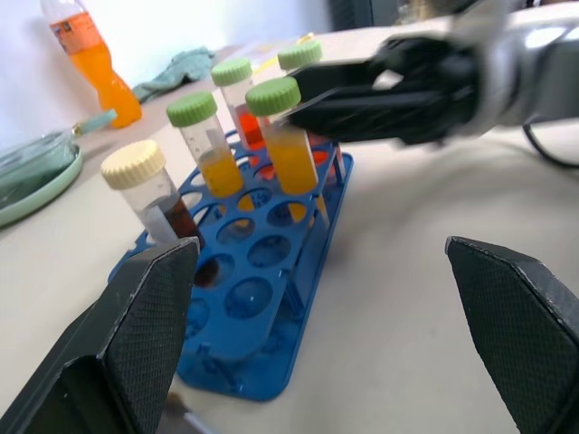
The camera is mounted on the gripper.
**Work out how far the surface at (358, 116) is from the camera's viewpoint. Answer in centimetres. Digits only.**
17.3

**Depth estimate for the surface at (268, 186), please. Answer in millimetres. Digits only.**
270

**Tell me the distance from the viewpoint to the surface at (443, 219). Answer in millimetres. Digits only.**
258

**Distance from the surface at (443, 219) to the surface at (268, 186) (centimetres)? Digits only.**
13.0

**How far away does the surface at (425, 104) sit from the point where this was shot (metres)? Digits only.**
0.173

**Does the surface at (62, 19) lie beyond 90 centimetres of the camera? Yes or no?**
no

